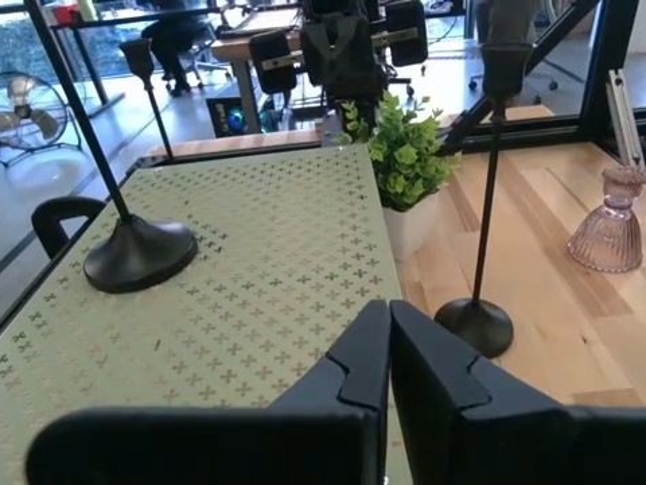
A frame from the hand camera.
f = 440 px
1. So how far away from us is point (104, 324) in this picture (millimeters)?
243 millimeters.
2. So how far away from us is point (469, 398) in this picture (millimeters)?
59 millimeters.
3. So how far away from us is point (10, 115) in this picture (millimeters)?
3367 millimeters.
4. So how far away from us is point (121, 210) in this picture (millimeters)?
273 millimeters.
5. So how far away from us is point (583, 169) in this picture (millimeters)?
604 millimeters.
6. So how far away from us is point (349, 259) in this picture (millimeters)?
263 millimeters.
